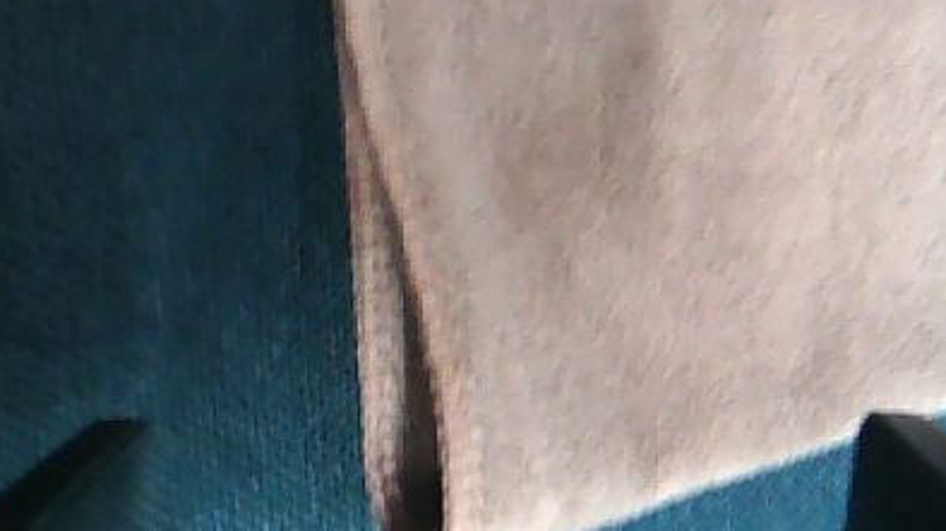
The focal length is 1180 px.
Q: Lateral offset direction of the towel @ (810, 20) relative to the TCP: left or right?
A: right
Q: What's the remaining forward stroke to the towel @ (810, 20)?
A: 3.0 inches
